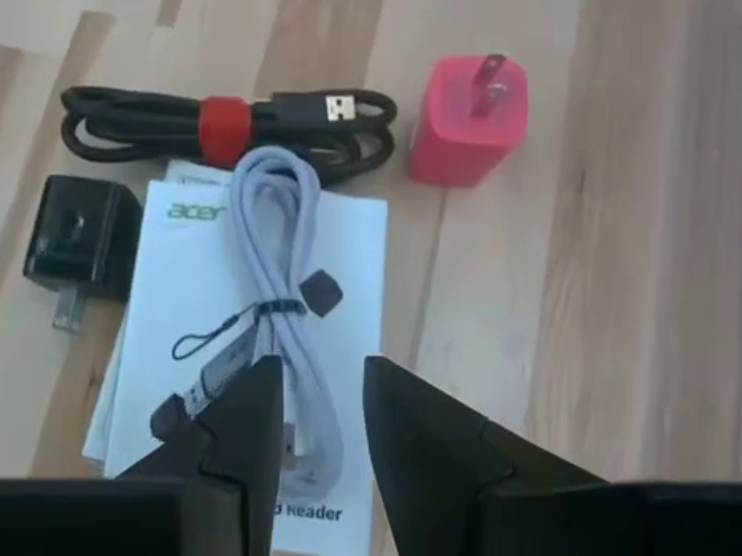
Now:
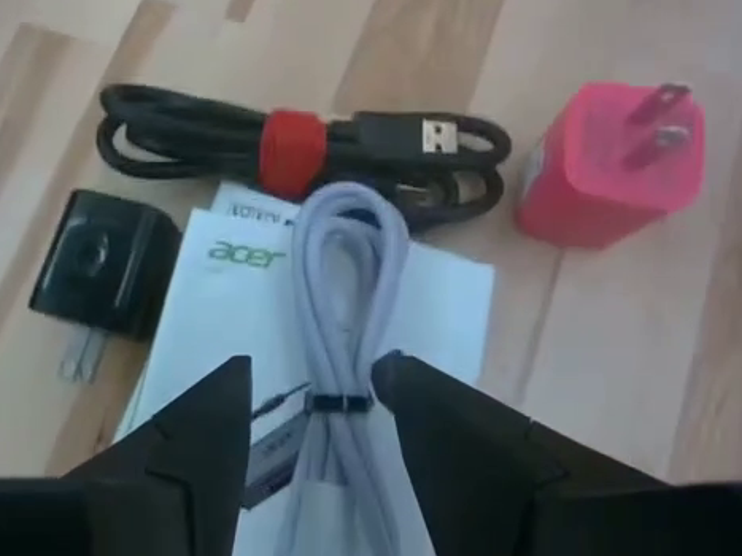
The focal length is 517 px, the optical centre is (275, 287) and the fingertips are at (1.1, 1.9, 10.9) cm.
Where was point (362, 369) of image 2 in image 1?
[293, 283]
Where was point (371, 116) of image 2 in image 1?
[285, 96]
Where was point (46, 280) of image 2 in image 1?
[36, 249]
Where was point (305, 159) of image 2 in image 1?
[236, 136]
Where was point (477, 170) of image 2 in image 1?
[373, 131]
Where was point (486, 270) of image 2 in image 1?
[381, 204]
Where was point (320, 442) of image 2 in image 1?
[267, 336]
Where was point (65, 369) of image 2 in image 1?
[59, 320]
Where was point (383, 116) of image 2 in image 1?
[295, 96]
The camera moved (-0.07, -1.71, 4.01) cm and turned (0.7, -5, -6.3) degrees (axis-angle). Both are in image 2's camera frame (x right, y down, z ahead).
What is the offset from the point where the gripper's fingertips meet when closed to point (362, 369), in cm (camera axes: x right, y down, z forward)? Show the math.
Match in image 1: (293, 283)
Lens distortion: small
Without the rotation = (293, 283) rotated by (-0.7, 5, 6.3) degrees = (338, 294)
Disparity in y = 294 - 369 = -75 px
Pixels from centre = 294 - 287 = 7 px
Depth = (focal length · move down - pixels from centre · move ahead) / disparity = (517 · (-1.71) - 7 · 4.01) / (-75) = (-884.07 - 28.07) / (-75) = -912.14 / (-75) = 12.2 cm
Right of the camera = (x - centre x) · depth / focal length = (362 - 275) · 12.2 / 517 = 2.1 cm
Down from the camera = (y - centre y) · depth / focal length = (369 - 287) · 12.2 / 517 = 1.9 cm
Offset = (right, down, depth) - fingertips = (2.1, 1.9, 12.2) - (1.1, 1.9, 10.9) = (1.0, 0.0, 1.3) cm
Between the fingers? maybe
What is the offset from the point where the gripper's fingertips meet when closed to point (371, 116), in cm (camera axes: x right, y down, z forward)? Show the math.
Match in image 1: (285, 96)
Lens distortion: small
Without the rotation = (285, 96) rotated by (-0.7, 5, 6.3) degrees = (351, 107)
Disparity in x = 351 - 371 = -20 px
Pixels from centre = 351 - 275 = 76 px
Depth = (focal length · move right - pixels from centre · move ahead) / disparity = (517 · (-0.07) - 76 · 4.01) / (-20) = (-36.19 - 304.76) / (-20) = -340.95 / (-20) = 17.0 cm
Right of the camera = (x - centre x) · depth / focal length = (371 - 275) · 17.0 / 517 = 3.2 cm
Down from the camera = (y - centre y) · depth / focal length = (116 - 287) · 17.0 / 517 = -5.6 cm
Offset = (right, down, depth) - fingertips = (3.2, -5.6, 17.0) - (1.1, 1.9, 10.9) = (2.1, -7.5, 6.1) cm
Between the fingers? no
